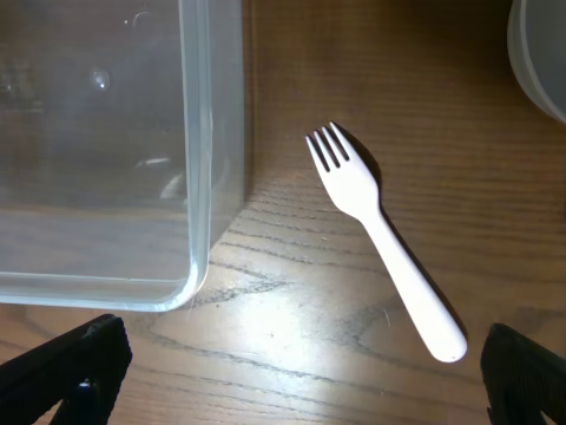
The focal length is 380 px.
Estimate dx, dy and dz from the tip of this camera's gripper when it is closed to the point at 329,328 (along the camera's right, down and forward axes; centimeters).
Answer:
(2.6, 3.9, 14.5)

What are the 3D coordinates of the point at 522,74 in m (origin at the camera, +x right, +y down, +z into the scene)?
(0.117, -0.067, 0.180)

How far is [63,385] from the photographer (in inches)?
2.92

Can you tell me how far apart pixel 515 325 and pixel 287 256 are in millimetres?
141

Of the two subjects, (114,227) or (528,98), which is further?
(114,227)

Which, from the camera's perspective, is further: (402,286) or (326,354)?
(326,354)

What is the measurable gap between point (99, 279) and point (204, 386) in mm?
102

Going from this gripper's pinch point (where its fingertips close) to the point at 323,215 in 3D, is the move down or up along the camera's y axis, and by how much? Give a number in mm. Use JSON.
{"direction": "up", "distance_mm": 33}

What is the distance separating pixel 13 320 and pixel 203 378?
0.14 m

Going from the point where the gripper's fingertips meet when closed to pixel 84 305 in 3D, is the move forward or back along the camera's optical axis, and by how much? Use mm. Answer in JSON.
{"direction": "forward", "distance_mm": 51}

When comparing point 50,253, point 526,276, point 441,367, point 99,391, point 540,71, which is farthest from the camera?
point 50,253

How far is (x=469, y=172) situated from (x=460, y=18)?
80 millimetres

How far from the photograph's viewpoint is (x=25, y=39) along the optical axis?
229 millimetres

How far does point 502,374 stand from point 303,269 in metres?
0.15

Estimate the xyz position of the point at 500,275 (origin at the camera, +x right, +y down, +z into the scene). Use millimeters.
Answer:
(125, 36, 214)

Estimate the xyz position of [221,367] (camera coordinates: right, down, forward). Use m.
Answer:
(-0.041, 0.105, 0.260)

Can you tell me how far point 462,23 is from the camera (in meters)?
0.19

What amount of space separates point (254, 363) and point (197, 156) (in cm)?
17.0

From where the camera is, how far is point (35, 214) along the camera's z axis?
0.26 m

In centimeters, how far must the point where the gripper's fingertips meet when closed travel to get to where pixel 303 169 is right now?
13.9

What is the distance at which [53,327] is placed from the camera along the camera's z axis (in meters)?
0.28

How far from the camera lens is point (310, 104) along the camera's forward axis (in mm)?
212

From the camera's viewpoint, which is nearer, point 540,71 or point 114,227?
point 540,71

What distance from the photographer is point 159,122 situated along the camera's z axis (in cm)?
22.6

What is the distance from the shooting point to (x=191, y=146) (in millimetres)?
134

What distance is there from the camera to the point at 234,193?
0.755ft

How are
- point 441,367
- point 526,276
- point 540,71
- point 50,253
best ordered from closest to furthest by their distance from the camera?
point 540,71, point 526,276, point 441,367, point 50,253
